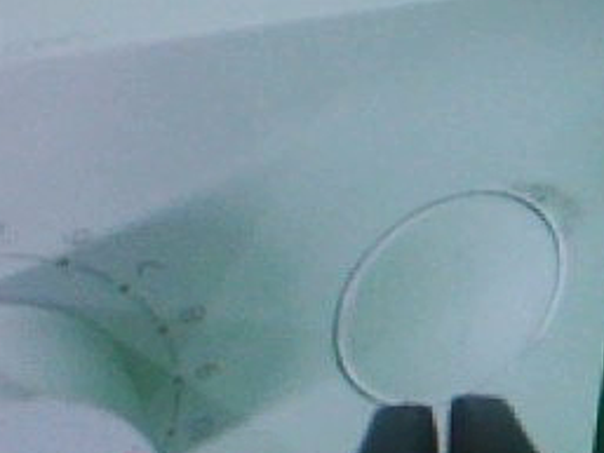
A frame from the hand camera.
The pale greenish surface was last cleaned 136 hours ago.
Report the depth value at the point at (57,254). Tell me briefly.
I'd estimate 134 mm.
Need the farther of the point at (560,235) and the point at (205,139) from the camera. Tell me briefly.
Looks like the point at (560,235).
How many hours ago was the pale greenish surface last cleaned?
It was last cleaned 136 hours ago.
Determine whether the point at (186,203) is positioned at a distance of less than 60 mm from the camera. Answer yes or no.
no
What's the camera's distance to the point at (450,292)? Tell me briefly.
Depth: 155 mm.
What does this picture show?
A blurry close-up of a pale greenish surface with a thin oval outline on the right, part of a curved dial-like shape with dots and faint markings on the left, and two dark gripper tips at the bottom.
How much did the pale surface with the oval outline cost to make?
Can't tell from the photo.
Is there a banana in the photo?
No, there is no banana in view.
